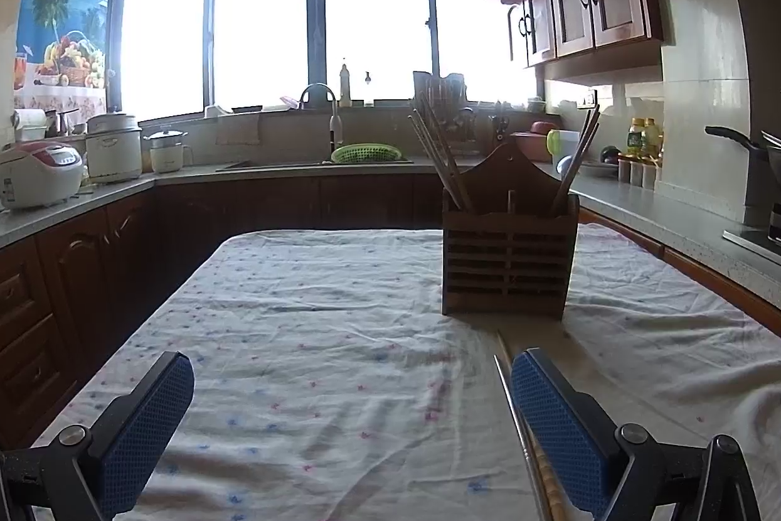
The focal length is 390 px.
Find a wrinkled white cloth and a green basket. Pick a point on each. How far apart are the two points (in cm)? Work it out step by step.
Wrinkled white cloth: pixel (341, 472), depth ≈ 20.9 cm
Green basket: pixel (362, 152), depth ≈ 150.6 cm
Gap across the image ≈ 49.6 cm
Depth gap = 150.6 - 20.9 = 129.7 cm
Straight-line distance = √(gap across the image² + depth gap²) = √(49.6² + 129.7²) = 138.9 cm
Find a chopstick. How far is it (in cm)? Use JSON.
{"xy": [589, 130], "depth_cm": 35.4}
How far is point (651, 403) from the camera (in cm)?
22.3
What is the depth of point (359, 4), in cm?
187.7
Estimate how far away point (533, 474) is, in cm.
18.9
